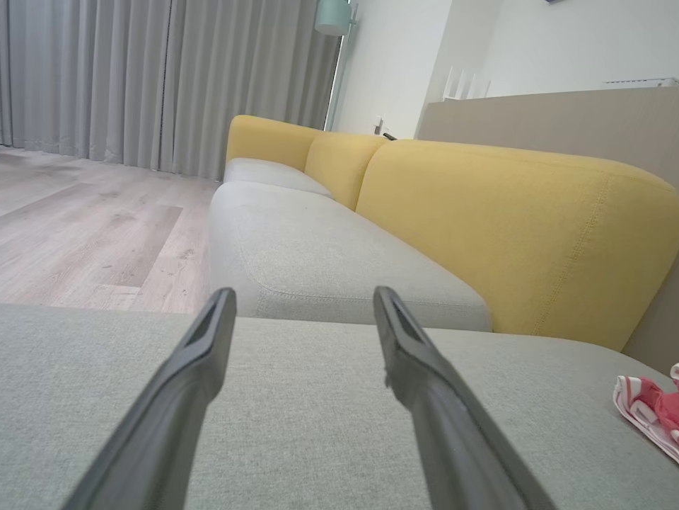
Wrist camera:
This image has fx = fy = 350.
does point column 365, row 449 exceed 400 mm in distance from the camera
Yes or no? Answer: No
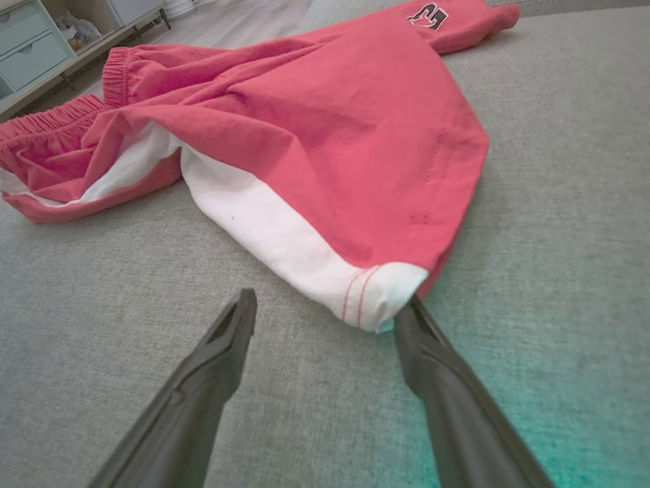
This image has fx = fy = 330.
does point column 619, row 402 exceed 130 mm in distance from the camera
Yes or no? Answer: No
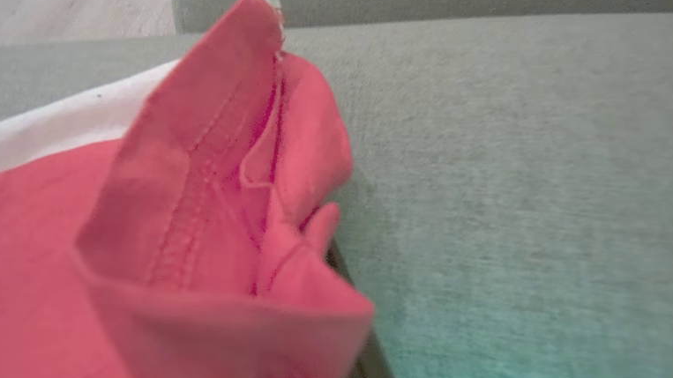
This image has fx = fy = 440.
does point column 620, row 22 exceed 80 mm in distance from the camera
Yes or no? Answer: Yes
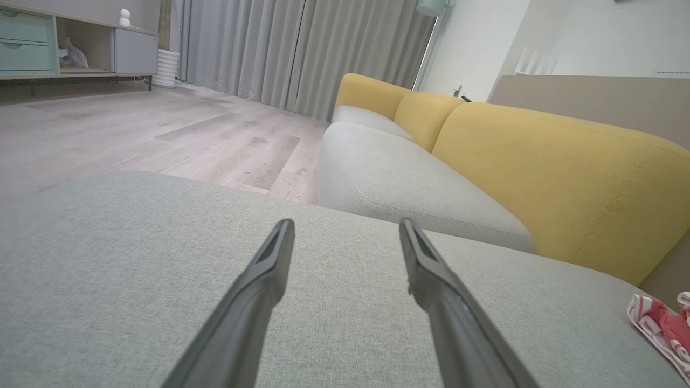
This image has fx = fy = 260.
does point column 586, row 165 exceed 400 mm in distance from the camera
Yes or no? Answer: Yes
